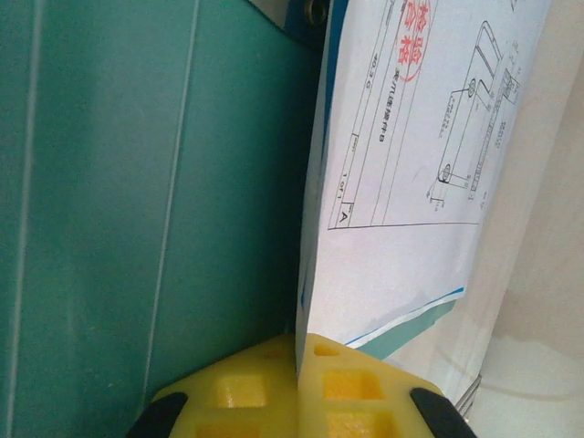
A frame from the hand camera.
**How far sideways, vertically and forward or back is the red stamp from the tool tip? Answer in centimeters.**
3.4 centimeters right, 8.1 centimeters up and 4.8 centimeters forward from the fingertips.

**How much left-right adjustment before the fingers are lined up with the drawing sheet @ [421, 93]? Answer in centimeters.**
4.0 centimeters right or so.

**Teleop question: on the wrist feed, do I drive up or down to aim at the drawing sheet?**
Up.

**Going 12 centimeters along the direction the fingers point: short of the drawing sheet still? (yes/no)**
No.

